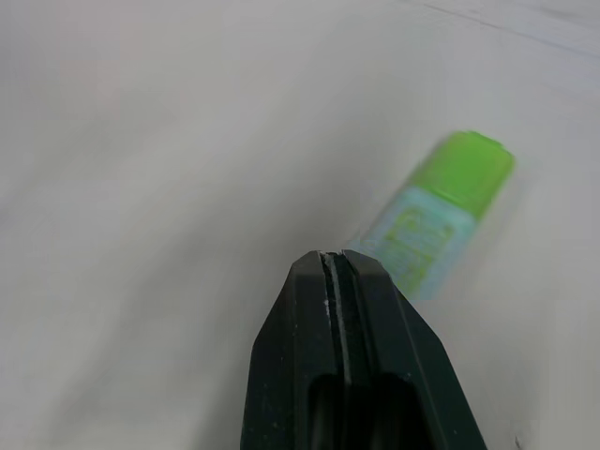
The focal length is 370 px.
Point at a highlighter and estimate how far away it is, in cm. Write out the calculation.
Position in the image: (436, 211)
Edge pixels: (406, 180), (472, 236)
Apparent span = √((472 − 406)² + (236 − 180)²) = 87 px
True span ≈ 2.9 cm
Distance = focal length × true span ÷ apparent span = 370 × 2.9 ÷ 87 = 12.3 cm
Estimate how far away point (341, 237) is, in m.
0.121
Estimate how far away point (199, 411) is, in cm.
9.5
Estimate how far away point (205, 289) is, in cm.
11.0
